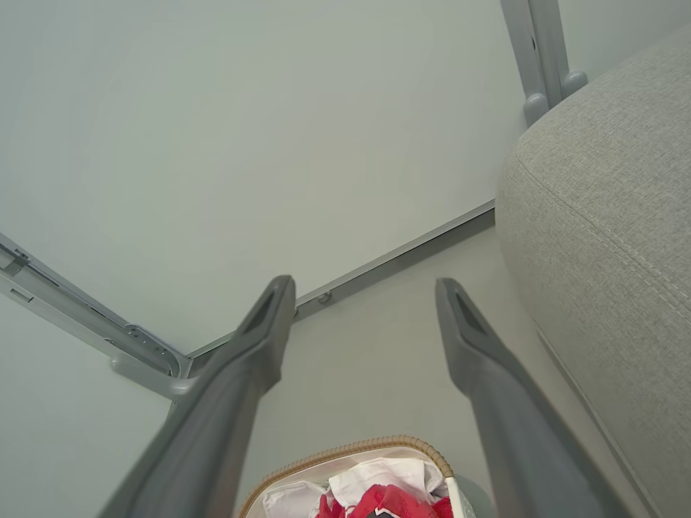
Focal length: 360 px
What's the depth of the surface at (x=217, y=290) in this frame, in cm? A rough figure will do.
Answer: About 79 cm
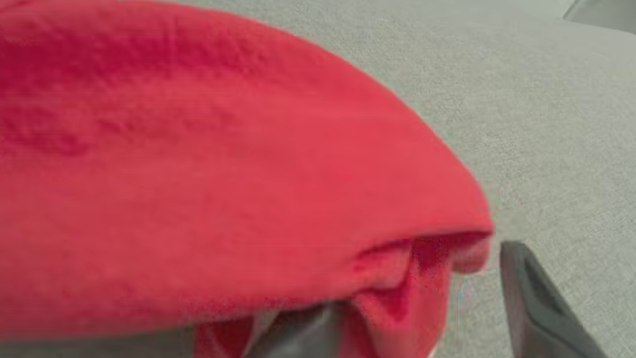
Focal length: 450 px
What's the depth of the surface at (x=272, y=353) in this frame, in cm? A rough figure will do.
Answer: About 8 cm
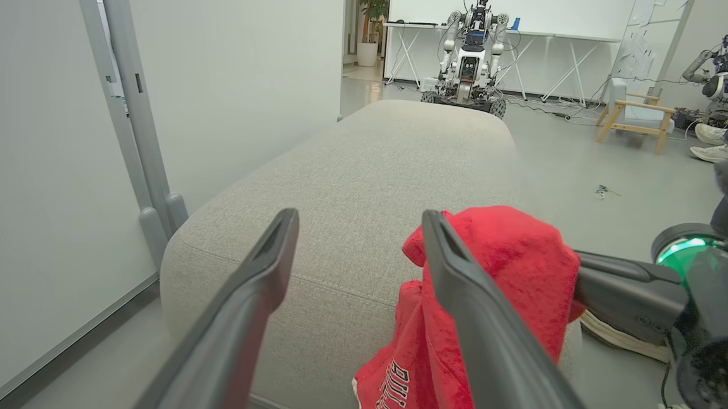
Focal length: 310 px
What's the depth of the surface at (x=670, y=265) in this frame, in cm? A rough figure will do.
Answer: About 16 cm
